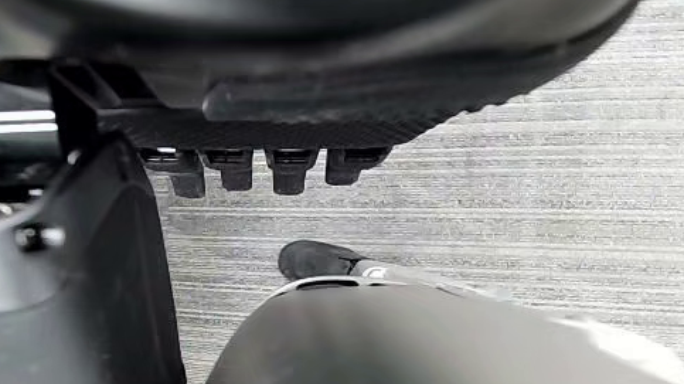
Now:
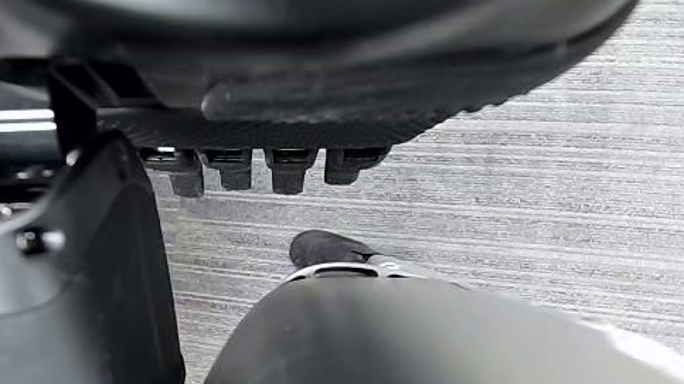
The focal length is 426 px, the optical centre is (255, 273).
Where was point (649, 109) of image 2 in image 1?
[623, 104]
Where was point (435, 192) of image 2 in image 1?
[418, 196]
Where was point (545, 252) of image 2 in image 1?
[531, 250]
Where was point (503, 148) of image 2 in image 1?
[482, 150]
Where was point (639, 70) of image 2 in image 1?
[611, 66]
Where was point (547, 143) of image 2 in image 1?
[525, 143]
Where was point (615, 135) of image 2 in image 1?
[591, 131]
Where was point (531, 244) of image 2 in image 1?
[517, 243]
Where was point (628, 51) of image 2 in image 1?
hidden
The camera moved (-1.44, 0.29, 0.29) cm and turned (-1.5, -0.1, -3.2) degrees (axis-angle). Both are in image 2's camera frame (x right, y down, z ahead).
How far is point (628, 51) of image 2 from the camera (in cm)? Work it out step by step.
In image 1: hidden, so can't triangulate
Depth by eye ≈ 56.8 cm
